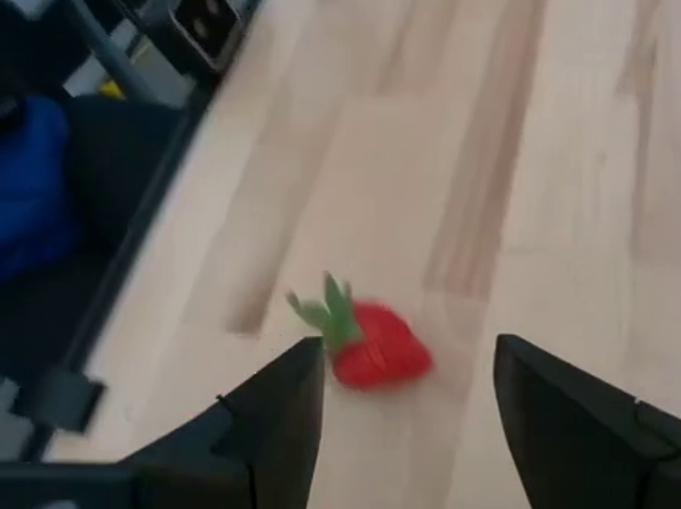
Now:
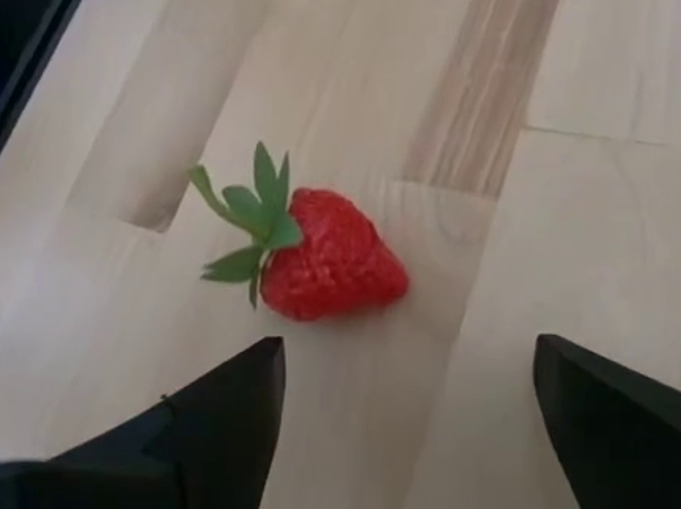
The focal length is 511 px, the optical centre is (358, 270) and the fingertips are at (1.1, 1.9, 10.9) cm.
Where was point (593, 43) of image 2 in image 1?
[542, 189]
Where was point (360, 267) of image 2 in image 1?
[400, 353]
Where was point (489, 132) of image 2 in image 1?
[478, 254]
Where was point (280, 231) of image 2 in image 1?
[347, 331]
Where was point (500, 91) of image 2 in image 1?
[483, 225]
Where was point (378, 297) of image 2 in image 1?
[411, 374]
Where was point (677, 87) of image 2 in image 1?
[599, 215]
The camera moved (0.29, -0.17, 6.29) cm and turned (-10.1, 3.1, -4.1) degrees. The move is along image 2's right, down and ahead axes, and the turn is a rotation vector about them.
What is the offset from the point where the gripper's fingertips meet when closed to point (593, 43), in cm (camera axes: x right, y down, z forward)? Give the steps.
Match in image 1: (542, 189)
Lens distortion: small
Corrected for the turn = (542, 189) rotated by (10.1, -3.1, 4.1) degrees = (527, 109)
Disparity in x = 527 - 593 = -66 px
Pixels from centre = 527 - 358 = 169 px
Depth = (focal length * move right - pixels from centre * move ahead) / disparity = (511 * 0.29 - 169 * 6.29) / (-66) = (148.19 - 1063.01) / (-66) = -914.82 / (-66) = 13.9 cm
Right of the camera = (x - centre x) * depth / focal length = (593 - 358) * 13.9 / 511 = 6.4 cm
Down from the camera = (y - centre y) * depth / focal length = (43 - 270) * 13.9 / 511 = -6.2 cm
From the fingertips = (right, down, depth) - fingertips = (6.4, -6.2, 13.9) - (1.1, 1.9, 10.9) = (5.3, -8.1, 3.0) cm
Between the fingers? no
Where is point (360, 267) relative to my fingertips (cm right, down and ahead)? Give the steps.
Match in image 1: (400, 353)
Lens distortion: small
Corrected for the turn = (400, 353) rotated by (10.1, -3.1, 4.1) degrees = (369, 264)
Disparity in x = 369 - 360 = 9 px, too small to triangulate
Depth by eye ≈ 11.8 cm
Right of the camera = (x - centre x) * depth / focal length = (360 - 358) * 11.8 / 511 = 0.0 cm
Down from the camera = (y - centre y) * depth / focal length = (267 - 270) * 11.8 / 511 = -0.1 cm
From the fingertips = (right, down, depth) - fingertips = (0.0, -0.1, 11.8) - (1.1, 1.9, 10.9) = (-1.1, -2.0, 0.9) cm
Between the fingers? maybe
